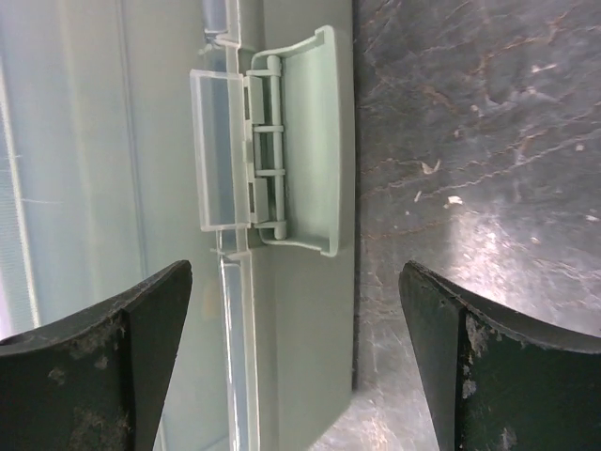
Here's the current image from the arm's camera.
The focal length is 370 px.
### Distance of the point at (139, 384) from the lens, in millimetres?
It's roughly 102 mm from the lens.

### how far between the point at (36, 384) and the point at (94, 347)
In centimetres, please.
Just about 1.8 cm.

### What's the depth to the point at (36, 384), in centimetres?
6.2 cm from the camera.

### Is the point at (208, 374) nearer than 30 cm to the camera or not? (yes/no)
Yes.

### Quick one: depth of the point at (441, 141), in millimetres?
215 mm or so.

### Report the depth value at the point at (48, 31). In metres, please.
I'd say 0.148 m.

